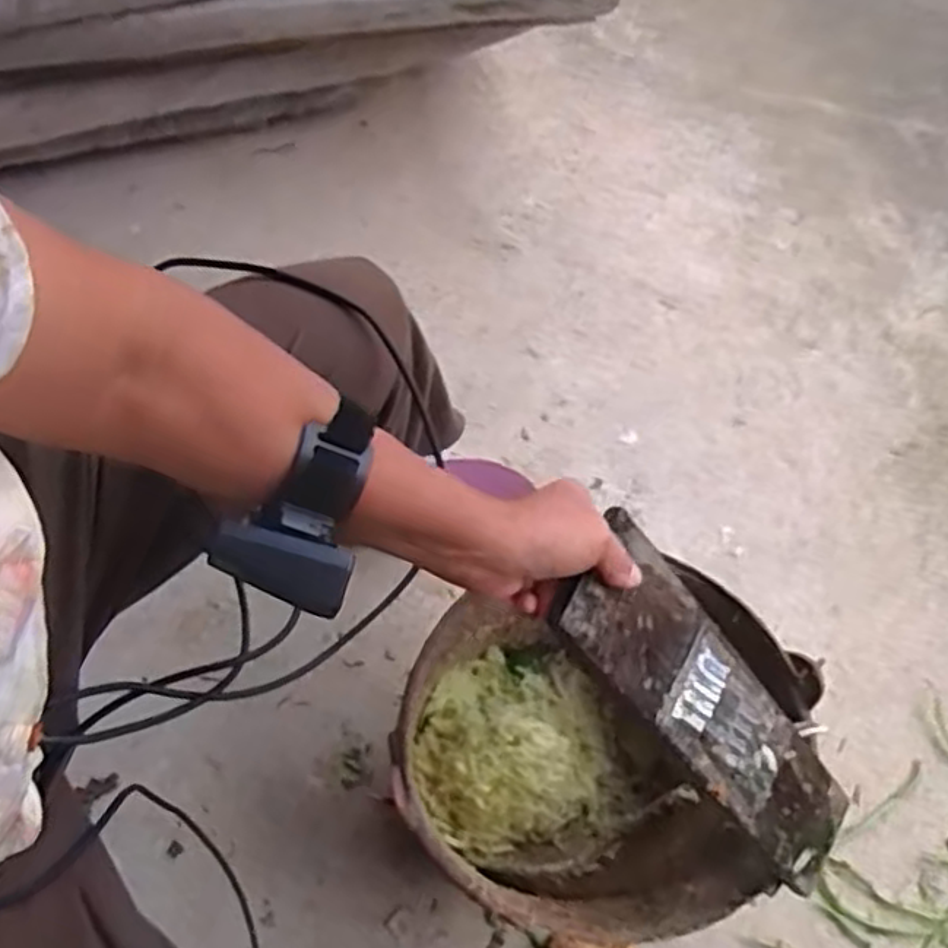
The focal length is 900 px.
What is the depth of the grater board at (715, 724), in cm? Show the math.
Edges: (585, 574), (828, 855)
Real span ≈ 24.6 cm
Apparent span = √((828 − 585)² + (855 − 574)²) = 371 px
Distance from the camera = focal length × real span ÷ apparent span = 900 × 24.6 ÷ 371 = 59.7 cm
